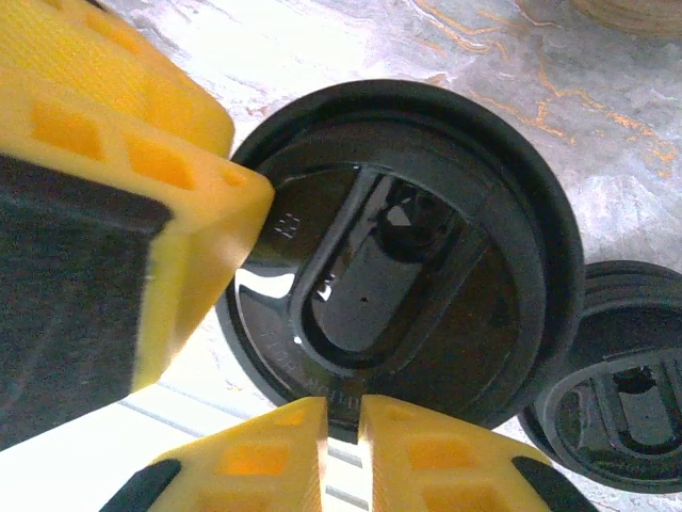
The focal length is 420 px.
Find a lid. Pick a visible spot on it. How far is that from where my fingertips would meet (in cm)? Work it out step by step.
Where the fingertips would meet: pixel (347, 414), depth ≈ 9.3 cm
Lid: pixel (607, 420), depth ≈ 15.4 cm
Forward = object depth − fingertip depth = 15.4 − 9.3 = 6.1 cm
Right of the fingertips ≈ 9.8 cm
Down from the fingertips ≈ 2.6 cm
Total distance = √(forward² + right² + down²) = √(6.1² + 9.8² + 2.6²) = 11.8 cm
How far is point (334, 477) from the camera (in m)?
0.258
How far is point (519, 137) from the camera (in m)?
0.082
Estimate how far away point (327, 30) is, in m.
0.190
